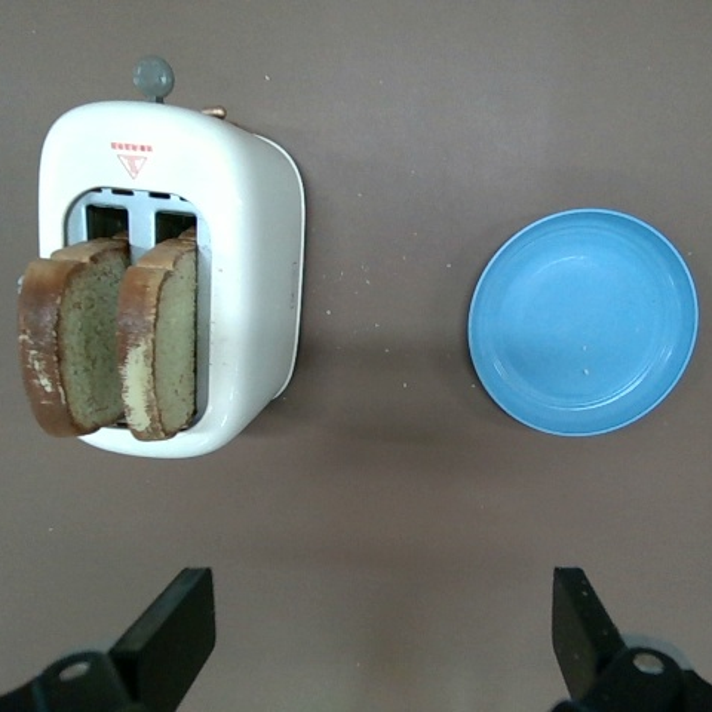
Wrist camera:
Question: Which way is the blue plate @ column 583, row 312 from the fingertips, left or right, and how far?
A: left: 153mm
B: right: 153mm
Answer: B: right: 153mm

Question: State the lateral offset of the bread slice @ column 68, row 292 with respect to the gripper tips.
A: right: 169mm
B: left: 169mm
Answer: B: left: 169mm

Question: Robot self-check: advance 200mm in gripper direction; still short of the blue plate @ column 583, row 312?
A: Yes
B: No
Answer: A: Yes

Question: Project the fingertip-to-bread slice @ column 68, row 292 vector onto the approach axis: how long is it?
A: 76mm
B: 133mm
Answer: B: 133mm

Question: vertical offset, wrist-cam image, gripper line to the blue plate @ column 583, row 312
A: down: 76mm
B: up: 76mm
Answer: B: up: 76mm

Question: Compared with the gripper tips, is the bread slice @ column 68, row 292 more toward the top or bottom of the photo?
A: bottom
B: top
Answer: B: top

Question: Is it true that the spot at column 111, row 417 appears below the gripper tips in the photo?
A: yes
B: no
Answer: B: no

